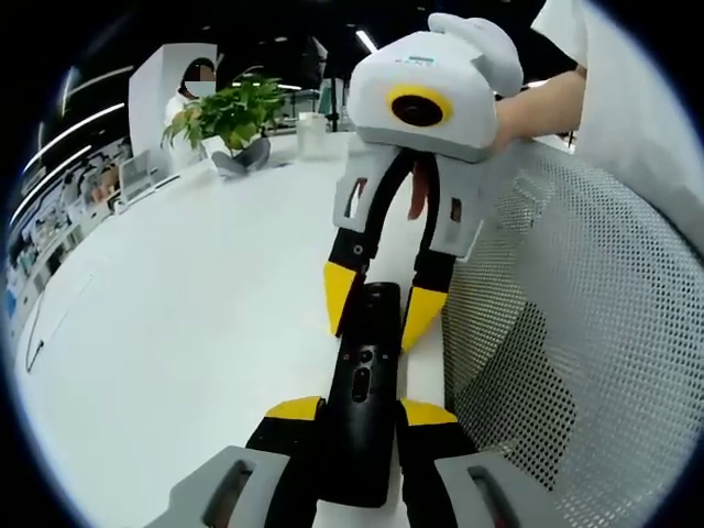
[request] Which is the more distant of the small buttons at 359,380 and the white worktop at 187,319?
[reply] white worktop
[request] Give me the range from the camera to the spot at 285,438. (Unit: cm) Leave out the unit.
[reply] 6.7
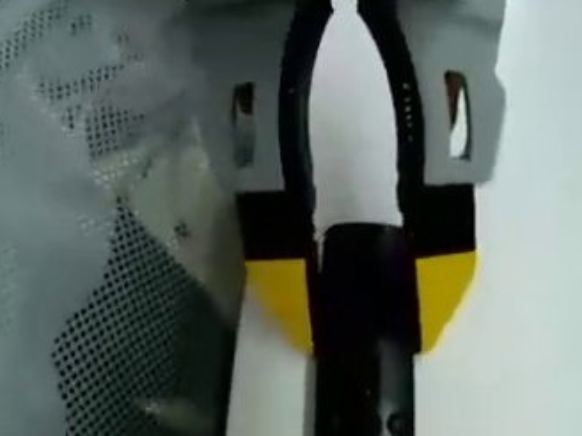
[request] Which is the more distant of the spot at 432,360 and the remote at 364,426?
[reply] spot at 432,360
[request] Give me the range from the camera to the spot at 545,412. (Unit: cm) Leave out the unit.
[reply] 11.1
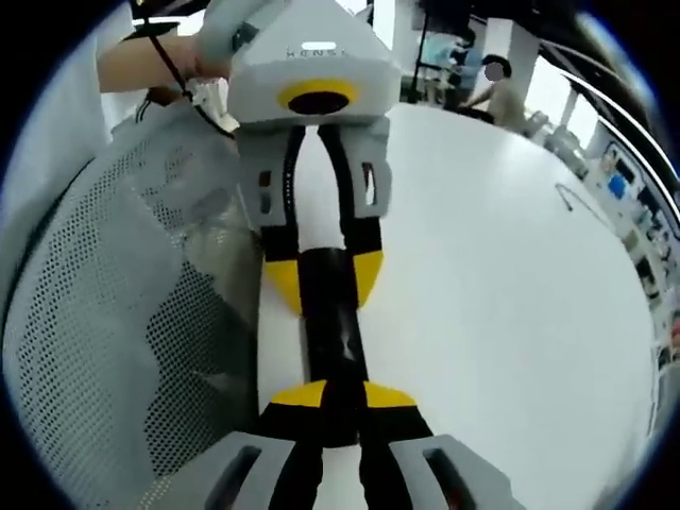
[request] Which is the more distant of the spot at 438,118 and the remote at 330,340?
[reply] spot at 438,118
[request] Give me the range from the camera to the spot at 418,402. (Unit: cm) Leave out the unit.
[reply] 13.3
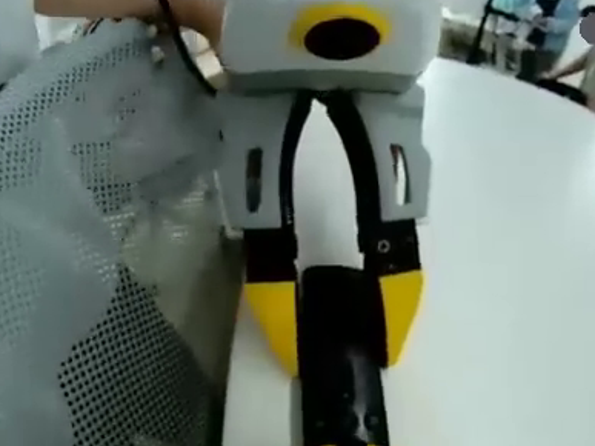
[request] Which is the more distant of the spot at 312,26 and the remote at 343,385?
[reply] remote at 343,385
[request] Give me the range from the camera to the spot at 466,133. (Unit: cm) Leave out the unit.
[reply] 33.0
